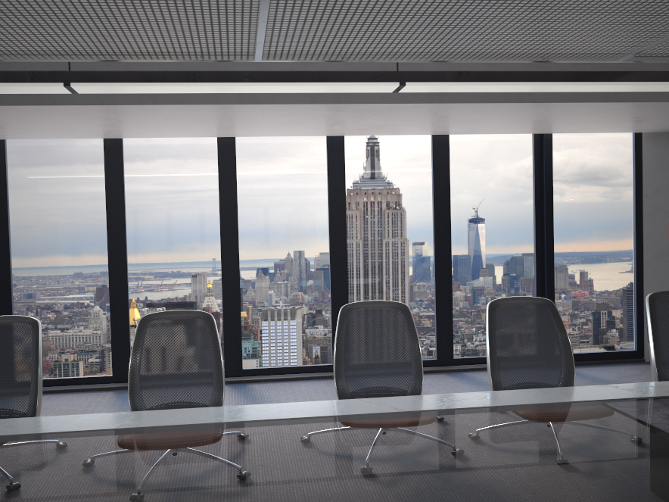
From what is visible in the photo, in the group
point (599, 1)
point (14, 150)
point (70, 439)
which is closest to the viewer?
point (599, 1)

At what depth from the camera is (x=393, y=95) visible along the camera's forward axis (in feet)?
17.2

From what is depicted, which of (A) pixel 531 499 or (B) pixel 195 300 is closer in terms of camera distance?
(A) pixel 531 499

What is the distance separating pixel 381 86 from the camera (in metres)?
4.18

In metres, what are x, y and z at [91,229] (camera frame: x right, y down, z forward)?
(-2.49, -0.22, 6.81)

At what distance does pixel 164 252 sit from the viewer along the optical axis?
22.7 ft

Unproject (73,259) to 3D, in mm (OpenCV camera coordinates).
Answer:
(-2668, 85, 6795)

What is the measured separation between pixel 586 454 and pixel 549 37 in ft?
5.26

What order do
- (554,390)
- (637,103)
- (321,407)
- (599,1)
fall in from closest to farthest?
1. (599,1)
2. (321,407)
3. (554,390)
4. (637,103)

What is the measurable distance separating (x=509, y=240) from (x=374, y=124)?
7.34 feet

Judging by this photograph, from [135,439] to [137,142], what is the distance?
4.73m

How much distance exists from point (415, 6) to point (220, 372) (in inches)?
80.3

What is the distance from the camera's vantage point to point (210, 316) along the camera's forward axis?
3535 mm

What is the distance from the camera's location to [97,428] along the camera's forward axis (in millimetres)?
2834

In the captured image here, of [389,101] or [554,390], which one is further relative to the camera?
[389,101]

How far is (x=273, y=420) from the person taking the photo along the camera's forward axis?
9.58 feet

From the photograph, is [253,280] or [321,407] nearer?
[321,407]

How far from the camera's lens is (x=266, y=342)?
7.10 meters

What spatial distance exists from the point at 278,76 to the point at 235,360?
12.4 feet

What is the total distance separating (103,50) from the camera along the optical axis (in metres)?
2.67

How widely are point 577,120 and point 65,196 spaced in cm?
509

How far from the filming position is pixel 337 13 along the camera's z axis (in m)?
2.31

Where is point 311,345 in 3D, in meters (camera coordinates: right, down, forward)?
(-0.25, 1.01, 7.17)
